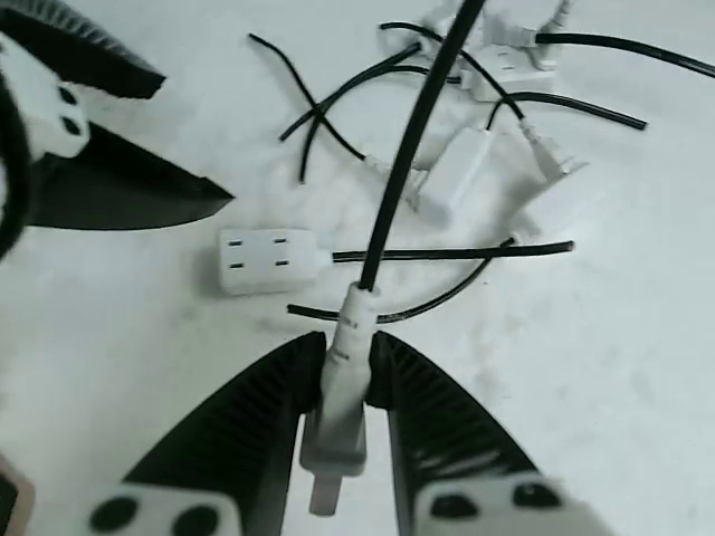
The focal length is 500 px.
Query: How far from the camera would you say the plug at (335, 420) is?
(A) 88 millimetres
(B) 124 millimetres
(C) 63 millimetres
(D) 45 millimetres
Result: (B) 124 millimetres
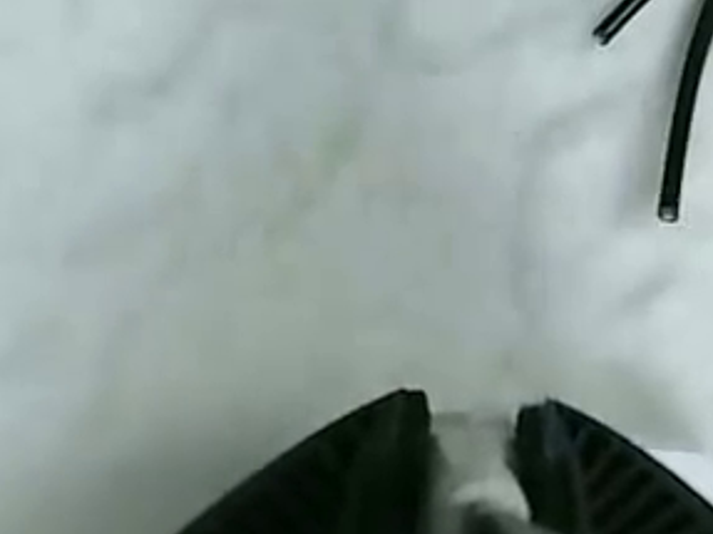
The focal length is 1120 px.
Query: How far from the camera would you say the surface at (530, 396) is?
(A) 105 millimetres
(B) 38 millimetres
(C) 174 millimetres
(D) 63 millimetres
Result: (C) 174 millimetres
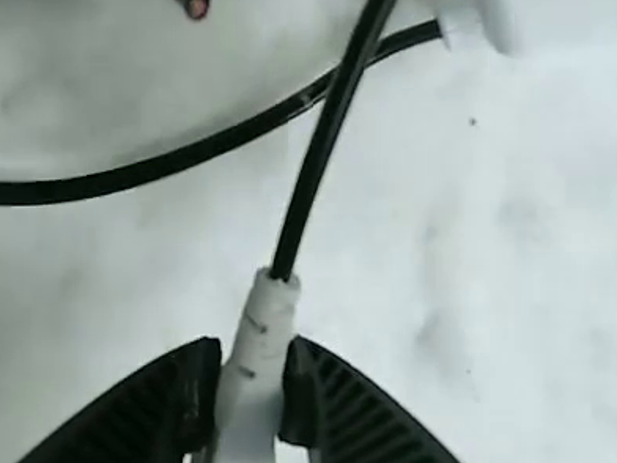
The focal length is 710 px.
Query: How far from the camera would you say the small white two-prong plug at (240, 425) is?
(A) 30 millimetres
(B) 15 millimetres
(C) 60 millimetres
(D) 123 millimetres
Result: (D) 123 millimetres
